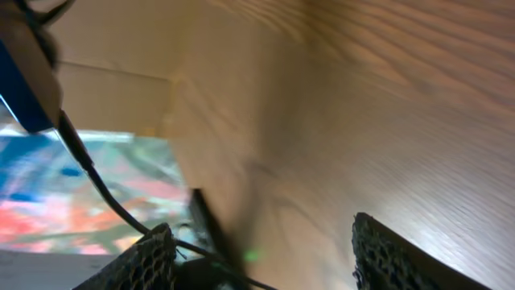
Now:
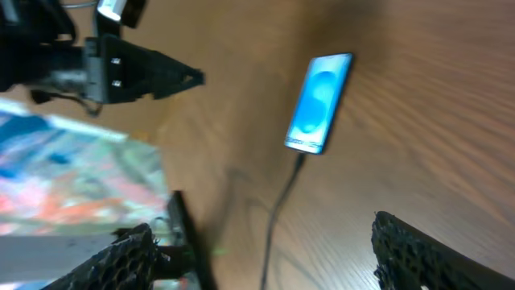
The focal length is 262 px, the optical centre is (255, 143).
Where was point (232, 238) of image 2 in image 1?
[265, 244]
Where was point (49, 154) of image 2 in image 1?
[60, 169]
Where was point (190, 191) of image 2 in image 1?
[209, 189]
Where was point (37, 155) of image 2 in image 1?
[48, 173]
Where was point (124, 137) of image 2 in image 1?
[130, 135]
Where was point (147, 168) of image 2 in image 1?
[163, 162]
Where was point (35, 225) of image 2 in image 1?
[69, 238]
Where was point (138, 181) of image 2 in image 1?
[157, 177]
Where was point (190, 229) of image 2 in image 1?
[217, 234]
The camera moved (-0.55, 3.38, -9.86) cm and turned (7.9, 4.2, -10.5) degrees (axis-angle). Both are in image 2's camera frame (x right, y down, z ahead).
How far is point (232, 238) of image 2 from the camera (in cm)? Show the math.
Match in image 1: (265, 244)
Lens distortion: small
With the camera's turn undone = (265, 244) rotated by (-7.9, -4.2, 10.5) degrees = (223, 287)
Parallax in y = 287 - 238 = 49 px
Pixels from centre = 287 - 143 = 144 px
Depth = (focal length * move down - pixels from centre * move ahead) / parallax = (262 * 3.38 - 144 * (-9.86)) / 49 = (885.56 - (-1419.84)) / 49 = 2305.4 / 49 = 47.0 cm
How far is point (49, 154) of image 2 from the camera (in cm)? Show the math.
Match in image 1: (60, 169)
Lens distortion: small
With the camera's turn undone = (60, 169) rotated by (-7.9, -4.2, 10.5) degrees = (20, 168)
Parallax in x = 20 - 49 = -29 px
Pixels from centre = 20 - 255 = -235 px
Depth = (focal length * move right - pixels from centre * move ahead) / parallax = (262 * (-0.55) - (-235) * (-9.86)) / (-29) = (-144.1 - 2317.1) / (-29) = -2461.2 / (-29) = 84.9 cm
